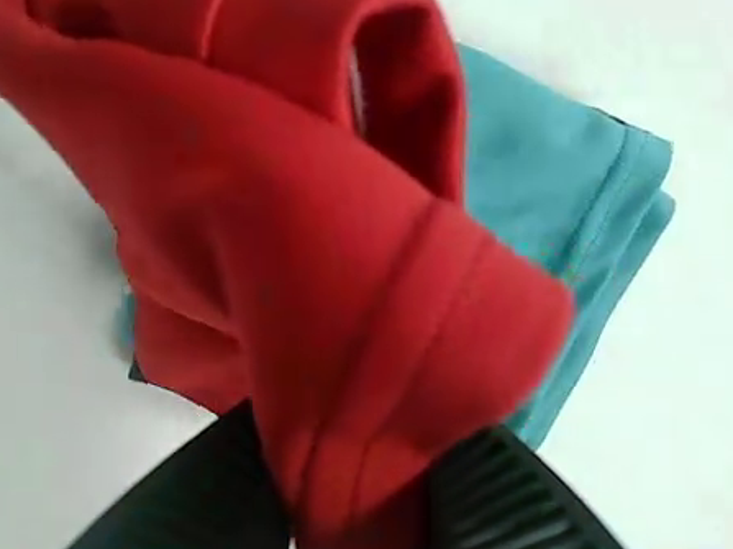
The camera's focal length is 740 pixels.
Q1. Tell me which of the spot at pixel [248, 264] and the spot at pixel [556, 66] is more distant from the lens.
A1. the spot at pixel [556, 66]

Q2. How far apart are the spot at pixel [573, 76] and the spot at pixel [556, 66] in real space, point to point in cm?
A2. approx. 0.9 centimeters

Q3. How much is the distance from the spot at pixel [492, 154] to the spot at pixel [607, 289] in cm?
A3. approx. 7.1 centimeters

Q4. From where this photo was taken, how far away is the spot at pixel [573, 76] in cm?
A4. approx. 31.9 centimeters

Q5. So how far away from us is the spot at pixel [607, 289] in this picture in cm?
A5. approx. 28.6 centimeters

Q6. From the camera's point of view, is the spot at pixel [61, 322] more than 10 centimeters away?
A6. yes

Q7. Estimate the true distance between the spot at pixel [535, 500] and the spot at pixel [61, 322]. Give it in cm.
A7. approx. 21.3 centimeters

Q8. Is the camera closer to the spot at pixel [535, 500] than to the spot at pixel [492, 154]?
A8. yes

